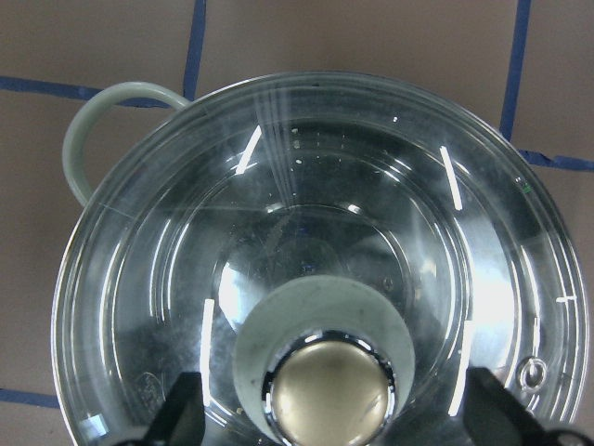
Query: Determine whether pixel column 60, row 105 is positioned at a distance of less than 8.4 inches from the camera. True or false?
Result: False.
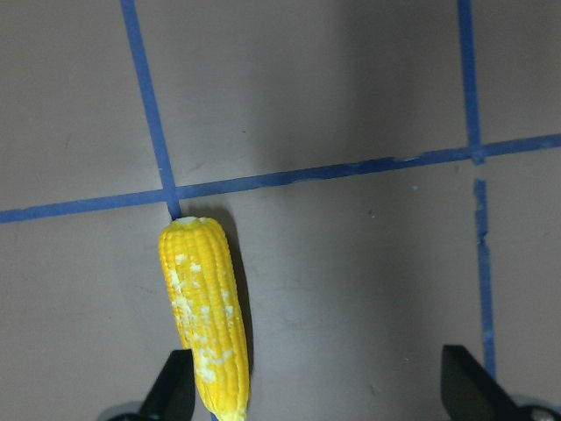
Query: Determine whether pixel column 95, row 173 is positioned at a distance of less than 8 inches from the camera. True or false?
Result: False.
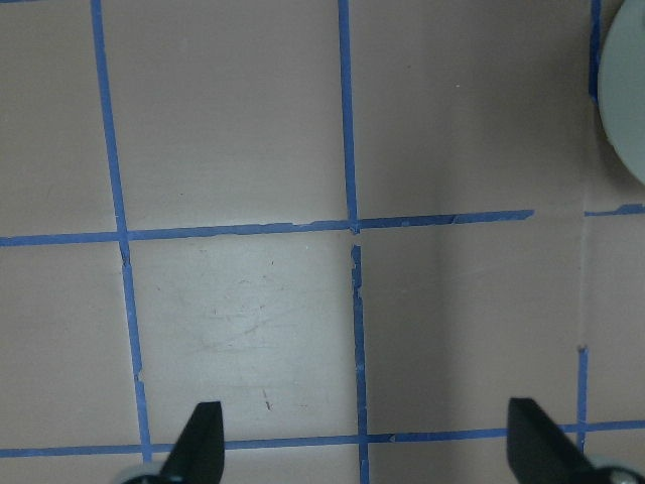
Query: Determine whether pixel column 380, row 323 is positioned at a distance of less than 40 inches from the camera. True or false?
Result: True.
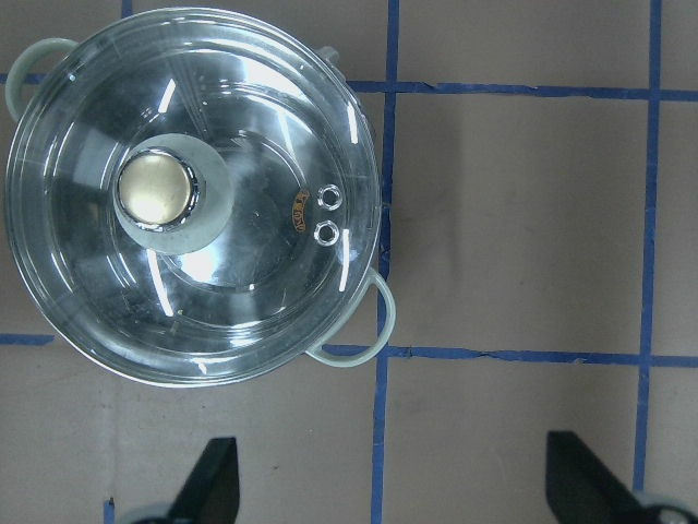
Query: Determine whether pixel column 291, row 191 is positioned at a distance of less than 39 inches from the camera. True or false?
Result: True.
